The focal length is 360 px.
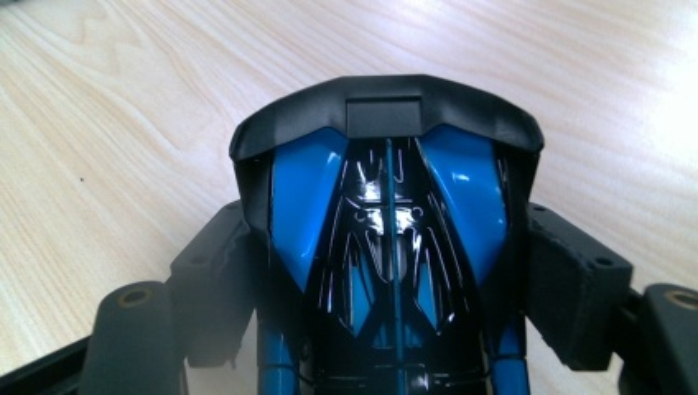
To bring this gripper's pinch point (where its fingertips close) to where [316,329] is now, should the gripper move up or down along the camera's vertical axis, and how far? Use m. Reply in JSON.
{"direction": "down", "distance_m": 0.021}

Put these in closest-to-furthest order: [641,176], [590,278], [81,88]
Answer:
[590,278], [641,176], [81,88]

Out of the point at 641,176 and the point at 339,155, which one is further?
the point at 641,176

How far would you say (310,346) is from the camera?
0.239ft

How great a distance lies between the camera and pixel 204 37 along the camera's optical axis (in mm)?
211

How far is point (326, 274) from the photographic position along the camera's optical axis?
0.075m

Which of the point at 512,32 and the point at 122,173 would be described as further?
the point at 512,32

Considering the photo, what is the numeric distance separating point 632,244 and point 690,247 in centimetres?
2.1

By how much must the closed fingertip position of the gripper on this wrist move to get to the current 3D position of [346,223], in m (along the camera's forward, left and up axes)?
(-0.036, 0.009, 0.001)

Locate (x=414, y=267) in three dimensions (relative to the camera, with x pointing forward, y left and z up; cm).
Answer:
(7.4, -1.3, -1.5)

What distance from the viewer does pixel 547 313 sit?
7.3cm

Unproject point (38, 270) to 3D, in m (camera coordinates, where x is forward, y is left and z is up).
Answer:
(0.149, 0.130, -0.031)

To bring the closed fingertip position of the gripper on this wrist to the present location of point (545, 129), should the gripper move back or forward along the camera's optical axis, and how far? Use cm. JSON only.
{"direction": "forward", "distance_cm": 5.8}

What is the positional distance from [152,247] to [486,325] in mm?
137

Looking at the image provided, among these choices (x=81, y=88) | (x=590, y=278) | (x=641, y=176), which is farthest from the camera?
(x=81, y=88)

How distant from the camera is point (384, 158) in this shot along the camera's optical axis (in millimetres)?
77

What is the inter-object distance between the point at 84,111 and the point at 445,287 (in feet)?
0.678

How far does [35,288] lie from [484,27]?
25.3 cm

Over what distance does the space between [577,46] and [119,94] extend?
250 millimetres

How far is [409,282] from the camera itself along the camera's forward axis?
0.073m

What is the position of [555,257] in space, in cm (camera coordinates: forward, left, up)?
(7.0, -4.1, -1.2)

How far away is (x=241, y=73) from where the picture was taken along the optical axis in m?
0.195

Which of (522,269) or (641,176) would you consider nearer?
(522,269)

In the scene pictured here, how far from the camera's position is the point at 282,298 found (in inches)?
2.88

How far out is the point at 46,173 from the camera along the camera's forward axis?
0.561 ft

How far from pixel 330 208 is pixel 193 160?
4.71 inches

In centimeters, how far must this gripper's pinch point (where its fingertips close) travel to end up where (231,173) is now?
8.5
